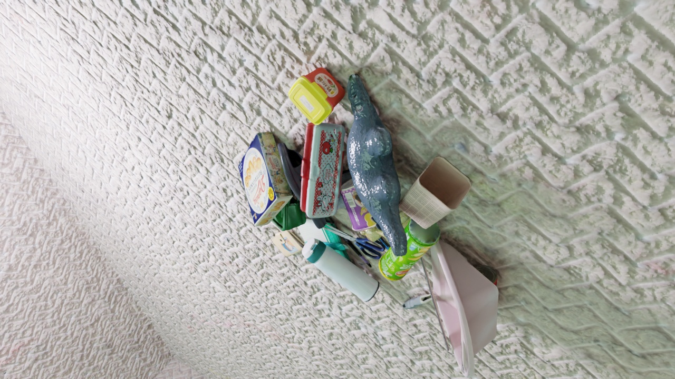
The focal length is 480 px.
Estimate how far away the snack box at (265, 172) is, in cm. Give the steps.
Opposite edges: (253, 139), (275, 216)
Real span across the view ≈ 20.2 cm
Span in pixels = √((275 - 253)² + (216 - 139)²) = 80 px
Depth = focal length · real span / span in pixels = 480 · 20.2 / 80 = 121.2 cm
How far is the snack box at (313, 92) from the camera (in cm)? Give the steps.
Opposite edges: (300, 111), (334, 77)
Real span across the view ≈ 9.6 cm
Span in pixels = √((334 - 300)² + (111 - 77)²) = 48 px
Depth = focal length · real span / span in pixels = 480 · 9.6 / 48 = 96.0 cm
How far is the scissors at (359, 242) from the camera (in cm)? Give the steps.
Opposite edges: (324, 227), (384, 252)
Real span across the view ≈ 16.6 cm
Span in pixels = √((384 - 324)² + (252 - 227)²) = 65 px
Depth = focal length · real span / span in pixels = 480 · 16.6 / 65 = 122.6 cm
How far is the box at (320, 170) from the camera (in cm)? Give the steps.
Opposite edges: (327, 123), (315, 218)
Real span across the view ≈ 20.3 cm
Span in pixels = √((327 - 315)² + (218 - 123)²) = 96 px
Depth = focal length · real span / span in pixels = 480 · 20.3 / 96 = 101.5 cm
